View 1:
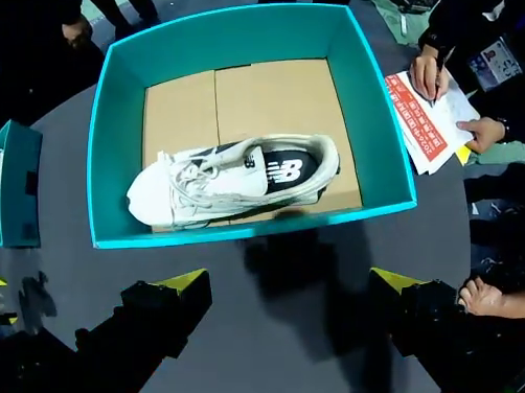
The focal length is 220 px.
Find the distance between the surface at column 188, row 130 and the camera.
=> Around 34.4 cm.
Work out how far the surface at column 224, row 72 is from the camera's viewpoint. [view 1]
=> Around 35.2 cm.
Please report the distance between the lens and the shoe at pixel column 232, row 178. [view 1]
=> Around 24.0 cm.
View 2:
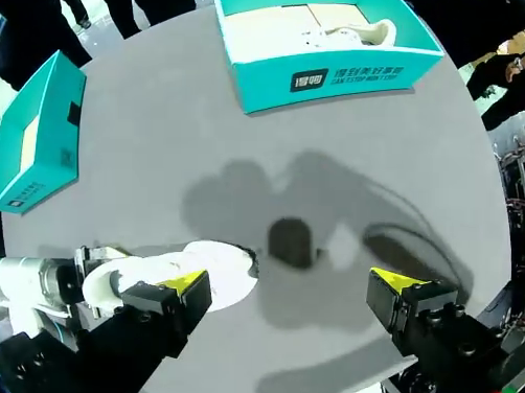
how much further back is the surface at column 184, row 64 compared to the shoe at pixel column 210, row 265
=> Around 7.5 cm.
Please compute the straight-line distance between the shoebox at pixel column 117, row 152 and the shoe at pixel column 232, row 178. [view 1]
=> Around 18.8 cm.
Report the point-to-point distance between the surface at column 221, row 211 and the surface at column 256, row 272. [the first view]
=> Around 14.5 cm.
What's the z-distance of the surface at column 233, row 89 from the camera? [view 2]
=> Around 37.4 cm.
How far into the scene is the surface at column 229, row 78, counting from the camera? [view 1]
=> Around 35.0 cm.
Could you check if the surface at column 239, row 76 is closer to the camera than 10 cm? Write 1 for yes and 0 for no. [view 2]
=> 0
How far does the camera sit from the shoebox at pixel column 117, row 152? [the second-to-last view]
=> Around 26.9 cm.
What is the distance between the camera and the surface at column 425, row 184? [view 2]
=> Around 34.7 cm.
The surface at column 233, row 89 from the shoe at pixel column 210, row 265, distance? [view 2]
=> Around 30.4 cm.
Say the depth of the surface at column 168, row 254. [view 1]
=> Around 33.4 cm.
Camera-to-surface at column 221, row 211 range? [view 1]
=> Around 22.9 cm.
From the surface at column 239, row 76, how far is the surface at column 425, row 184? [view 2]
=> Around 38.2 cm.
